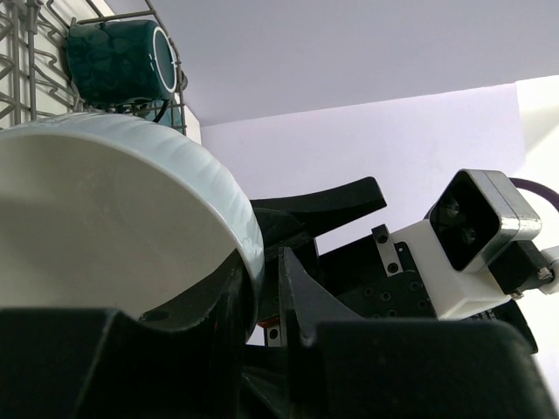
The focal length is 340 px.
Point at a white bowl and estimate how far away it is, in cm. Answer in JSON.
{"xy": [120, 213], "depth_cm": 15.1}
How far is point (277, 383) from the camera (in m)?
0.145
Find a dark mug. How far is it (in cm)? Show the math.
Position in the image: (120, 61)
Opposite edges: (69, 69), (175, 57)
Apparent size = sqrt((175 - 69)**2 + (69 - 57)**2) = 107 px
Real size ~ 11.2 cm
Depth = focal length * real size / apparent size = 340 * 11.2 / 107 = 35.6 cm
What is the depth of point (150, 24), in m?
0.354
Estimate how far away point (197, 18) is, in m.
0.521
